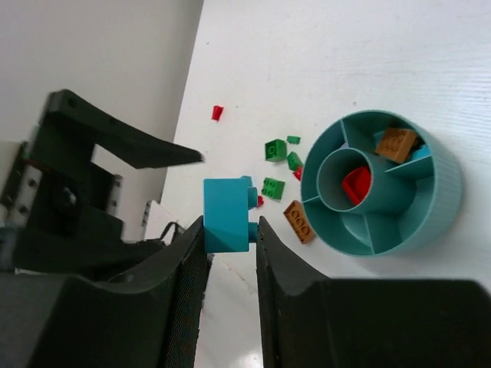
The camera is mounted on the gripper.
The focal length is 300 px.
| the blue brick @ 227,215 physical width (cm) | 2.0 |
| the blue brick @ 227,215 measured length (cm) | 3.3 |
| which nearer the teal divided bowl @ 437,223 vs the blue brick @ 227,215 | blue brick |
